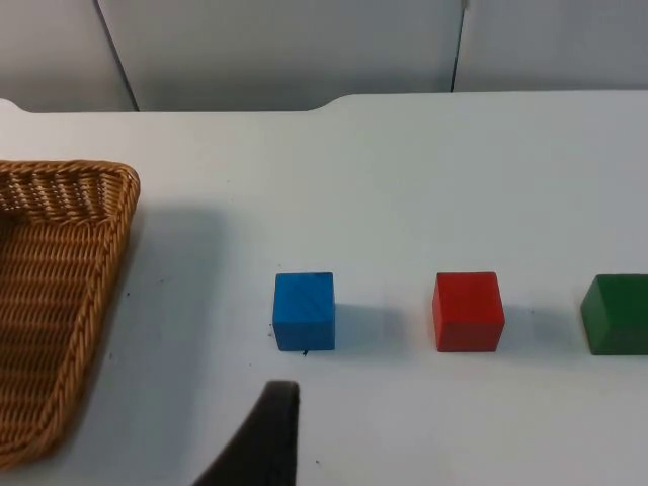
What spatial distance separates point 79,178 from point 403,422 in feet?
1.232

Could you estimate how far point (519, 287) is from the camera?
0.557 metres

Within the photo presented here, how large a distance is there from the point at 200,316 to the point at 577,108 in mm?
475

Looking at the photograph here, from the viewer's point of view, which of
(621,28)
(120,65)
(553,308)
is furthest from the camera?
(120,65)

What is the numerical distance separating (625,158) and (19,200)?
0.615 m

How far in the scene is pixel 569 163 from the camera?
0.648 m

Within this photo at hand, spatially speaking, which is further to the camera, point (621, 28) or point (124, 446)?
point (621, 28)

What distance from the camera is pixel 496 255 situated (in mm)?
580

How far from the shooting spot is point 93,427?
49.8 centimetres

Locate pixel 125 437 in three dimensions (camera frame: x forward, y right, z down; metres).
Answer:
(0.491, -0.156, 0.140)

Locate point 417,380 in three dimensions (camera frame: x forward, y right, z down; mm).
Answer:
(507, 78, 98)

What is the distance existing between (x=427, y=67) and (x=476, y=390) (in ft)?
1.361

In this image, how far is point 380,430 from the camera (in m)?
0.482

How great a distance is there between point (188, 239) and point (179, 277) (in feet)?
0.155

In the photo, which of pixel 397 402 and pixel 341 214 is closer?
pixel 397 402

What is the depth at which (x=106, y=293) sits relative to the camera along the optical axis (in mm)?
509

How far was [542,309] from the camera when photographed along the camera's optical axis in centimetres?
54.1

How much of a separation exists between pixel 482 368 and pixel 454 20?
398 millimetres

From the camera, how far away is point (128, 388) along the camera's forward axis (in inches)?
20.38

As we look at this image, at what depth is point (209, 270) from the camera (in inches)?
23.16

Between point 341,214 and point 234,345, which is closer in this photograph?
point 234,345

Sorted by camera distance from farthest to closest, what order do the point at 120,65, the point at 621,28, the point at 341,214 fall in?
the point at 120,65
the point at 621,28
the point at 341,214

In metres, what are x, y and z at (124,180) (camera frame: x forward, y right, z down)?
(0.574, -0.184, -0.074)
